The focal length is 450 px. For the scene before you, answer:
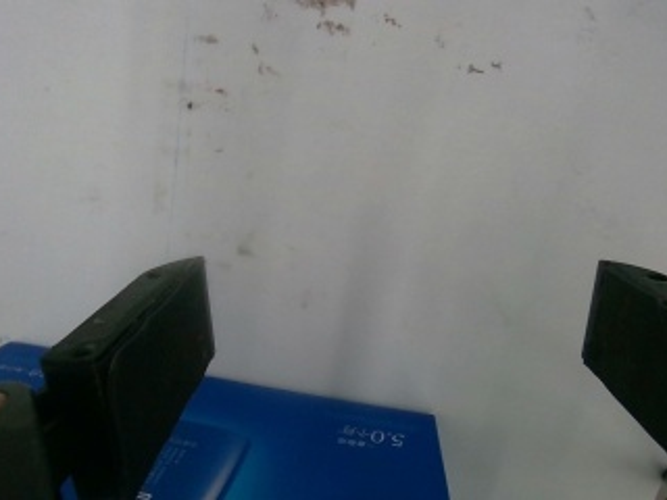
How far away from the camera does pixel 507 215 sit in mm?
222

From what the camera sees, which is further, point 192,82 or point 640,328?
point 192,82

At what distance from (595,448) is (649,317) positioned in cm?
22.7

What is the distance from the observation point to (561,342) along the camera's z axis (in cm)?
23.6

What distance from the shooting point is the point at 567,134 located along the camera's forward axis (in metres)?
0.210

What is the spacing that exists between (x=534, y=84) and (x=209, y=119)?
156 millimetres

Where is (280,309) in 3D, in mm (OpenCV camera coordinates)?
(-28, 32, 245)

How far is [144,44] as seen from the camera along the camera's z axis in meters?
0.219

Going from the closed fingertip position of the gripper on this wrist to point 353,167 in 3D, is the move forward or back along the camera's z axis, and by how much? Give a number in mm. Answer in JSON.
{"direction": "forward", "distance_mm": 110}

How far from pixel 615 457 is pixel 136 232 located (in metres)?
0.295

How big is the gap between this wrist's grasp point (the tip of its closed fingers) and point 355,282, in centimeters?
12.5

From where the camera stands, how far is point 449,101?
0.695ft

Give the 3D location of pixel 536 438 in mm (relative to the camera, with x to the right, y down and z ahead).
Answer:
(116, 107, 251)

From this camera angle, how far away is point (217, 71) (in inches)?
8.62

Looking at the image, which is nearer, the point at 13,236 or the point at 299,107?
the point at 299,107

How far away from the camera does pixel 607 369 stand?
0.272ft

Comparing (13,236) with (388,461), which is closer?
(388,461)

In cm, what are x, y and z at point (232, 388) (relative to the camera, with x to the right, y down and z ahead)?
(-5.5, 7.6, 25.1)

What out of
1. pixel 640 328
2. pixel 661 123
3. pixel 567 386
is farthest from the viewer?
pixel 567 386

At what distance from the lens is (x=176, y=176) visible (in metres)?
0.233

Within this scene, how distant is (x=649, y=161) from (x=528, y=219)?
62mm

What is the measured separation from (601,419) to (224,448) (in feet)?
0.666

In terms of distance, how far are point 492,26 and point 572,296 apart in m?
0.139

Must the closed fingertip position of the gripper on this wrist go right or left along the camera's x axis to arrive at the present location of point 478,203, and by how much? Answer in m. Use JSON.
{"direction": "right", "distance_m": 0.057}

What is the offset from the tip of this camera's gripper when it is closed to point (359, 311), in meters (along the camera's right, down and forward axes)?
(0.000, 0.025, 0.128)

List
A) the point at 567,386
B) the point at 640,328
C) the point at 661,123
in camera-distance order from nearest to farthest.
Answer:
1. the point at 640,328
2. the point at 661,123
3. the point at 567,386

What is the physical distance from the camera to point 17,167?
24.1 cm
